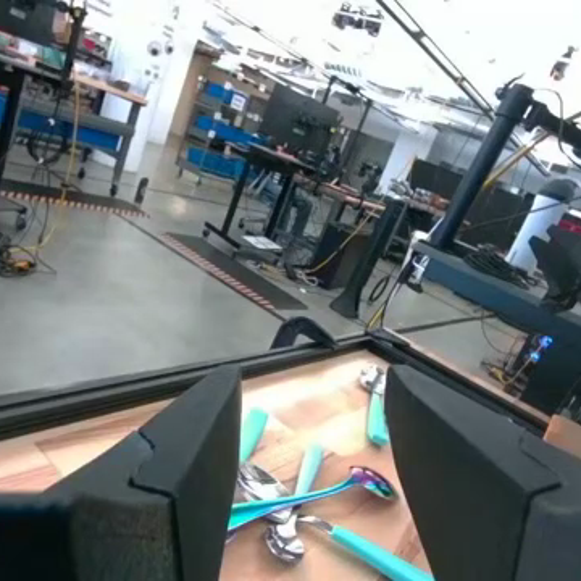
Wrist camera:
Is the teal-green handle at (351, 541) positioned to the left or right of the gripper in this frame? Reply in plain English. That's right.
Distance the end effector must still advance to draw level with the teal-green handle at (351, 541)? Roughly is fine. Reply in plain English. About 19 centimeters, forward only.
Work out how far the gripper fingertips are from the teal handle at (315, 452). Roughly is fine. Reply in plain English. Estimated at 37 centimeters.
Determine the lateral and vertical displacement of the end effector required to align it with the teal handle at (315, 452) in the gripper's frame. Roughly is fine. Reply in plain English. You'd move 3 centimeters right and 23 centimeters down.
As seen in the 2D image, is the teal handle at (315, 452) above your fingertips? No.
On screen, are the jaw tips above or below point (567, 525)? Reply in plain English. In the 2D image, the jaw tips are above point (567, 525).
